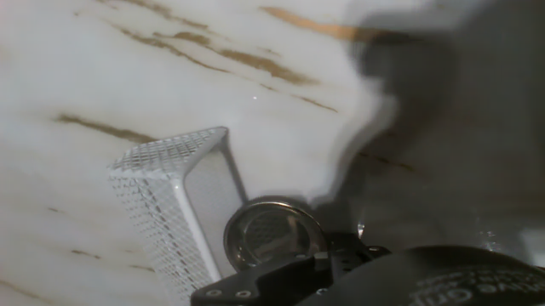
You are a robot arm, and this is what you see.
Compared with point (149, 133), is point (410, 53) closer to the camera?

yep

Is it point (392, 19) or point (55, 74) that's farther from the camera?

point (55, 74)

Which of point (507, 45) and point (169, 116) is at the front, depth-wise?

point (507, 45)

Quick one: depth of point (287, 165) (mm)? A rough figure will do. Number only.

208

